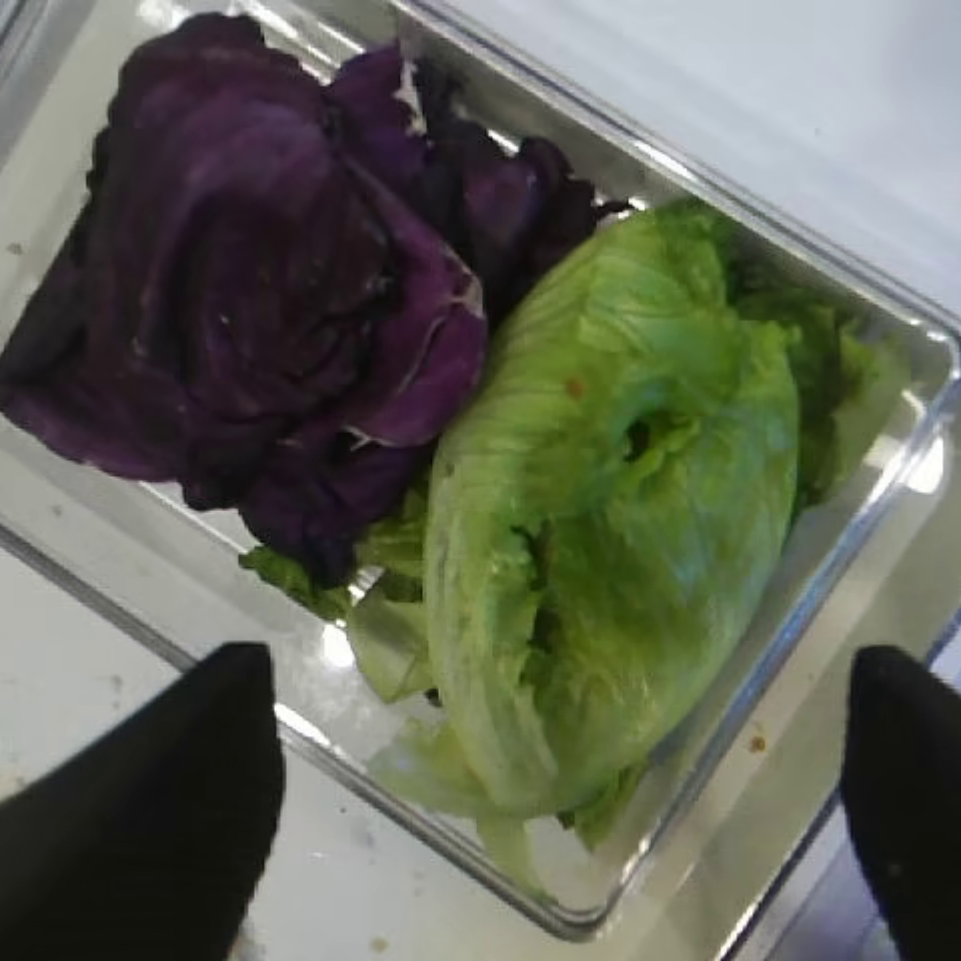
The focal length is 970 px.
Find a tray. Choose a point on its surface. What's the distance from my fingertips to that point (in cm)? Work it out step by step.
Where the fingertips would meet: at (562, 720), depth ~ 11.9 cm
Tray: at (19, 109), depth ~ 24.3 cm
Forward = object depth - fingertip depth = 24.3 - 11.9 = 12.4 cm
Right of the fingertips ~ -13.4 cm
Down from the fingertips ~ -11.7 cm
Total distance = sqrt(forward**2 + right**2 + down**2) = sqrt(12.4**2 + (-13.4)**2 + (-11.7)**2) = 21.7 cm
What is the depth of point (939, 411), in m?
0.18
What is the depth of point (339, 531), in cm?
22.2
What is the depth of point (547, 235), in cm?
21.0
